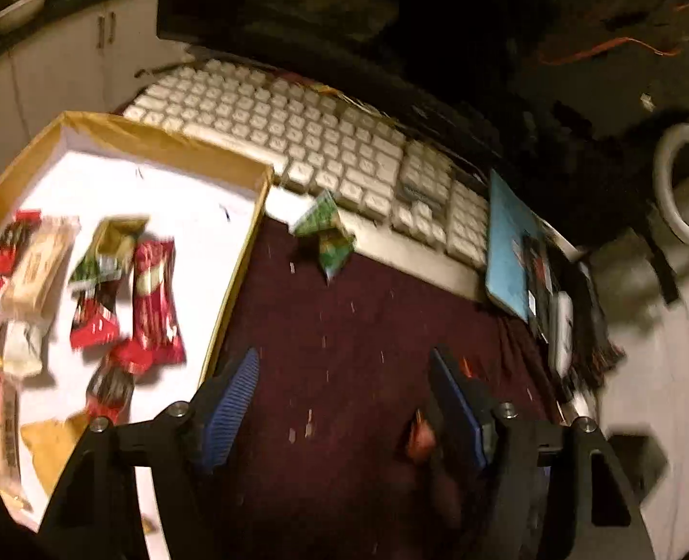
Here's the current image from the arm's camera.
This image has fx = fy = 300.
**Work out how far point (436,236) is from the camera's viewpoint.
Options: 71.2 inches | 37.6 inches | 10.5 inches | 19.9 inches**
10.5 inches

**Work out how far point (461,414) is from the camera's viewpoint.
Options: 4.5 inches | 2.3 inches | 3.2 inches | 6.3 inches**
3.2 inches

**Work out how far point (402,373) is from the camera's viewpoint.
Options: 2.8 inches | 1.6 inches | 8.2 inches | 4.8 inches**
8.2 inches

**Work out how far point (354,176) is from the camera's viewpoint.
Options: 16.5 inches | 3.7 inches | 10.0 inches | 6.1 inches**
10.0 inches

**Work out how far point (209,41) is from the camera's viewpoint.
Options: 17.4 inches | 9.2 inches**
9.2 inches

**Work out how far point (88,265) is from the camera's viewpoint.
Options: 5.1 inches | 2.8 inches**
5.1 inches

